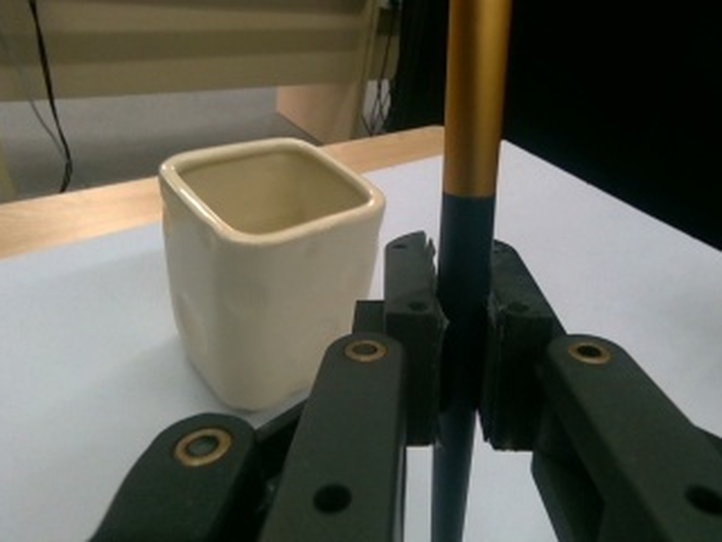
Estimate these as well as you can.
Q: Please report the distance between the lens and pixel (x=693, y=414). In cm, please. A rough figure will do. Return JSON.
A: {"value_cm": 29}
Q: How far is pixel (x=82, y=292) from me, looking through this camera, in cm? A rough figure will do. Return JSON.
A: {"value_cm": 30}
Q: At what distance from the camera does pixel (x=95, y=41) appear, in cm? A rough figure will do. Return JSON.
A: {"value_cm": 133}
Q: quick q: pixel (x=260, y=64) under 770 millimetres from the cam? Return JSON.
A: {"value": false}
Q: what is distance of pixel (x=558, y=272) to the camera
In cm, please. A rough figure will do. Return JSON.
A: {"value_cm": 39}
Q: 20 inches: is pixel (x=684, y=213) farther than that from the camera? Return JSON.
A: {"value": true}
